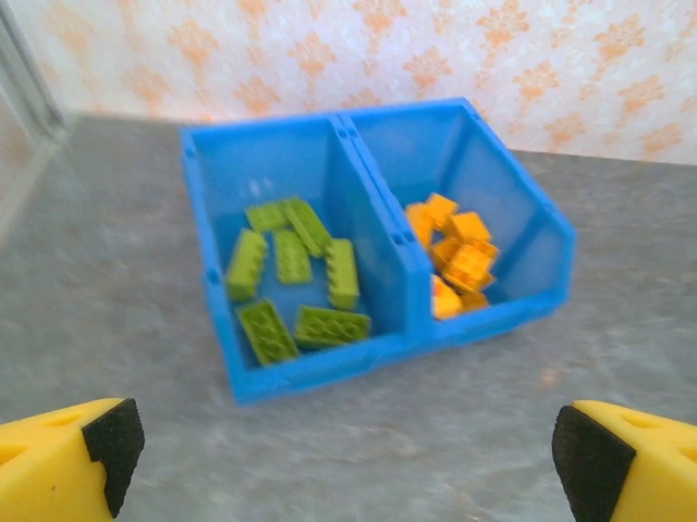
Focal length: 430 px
[request] Distance between the spot at pixel 216,275 and the spot at pixel 432,85 please
Give it in metres. A rough figure will do.
[reply] 0.40
[request] For this photo, is the spot at pixel 216,275 or the spot at pixel 546,368 closer to the camera?
[reply] spot at pixel 216,275
[request] From where the camera sits, does the spot at pixel 48,440 lie nearer than the spot at pixel 662,165?
[reply] yes
[request] What's the distance to the spot at pixel 432,85 from the camera position, in metres? A rough figure will do.
[reply] 0.55
[request] How much distance lies between the spot at pixel 48,440 and the spot at pixel 662,165, point to point, in metres? A rough figure will do.
[reply] 0.79
[request] What's the distance from my viewpoint to the spot at pixel 427,60, in metres? A rough figure will do.
[reply] 0.52
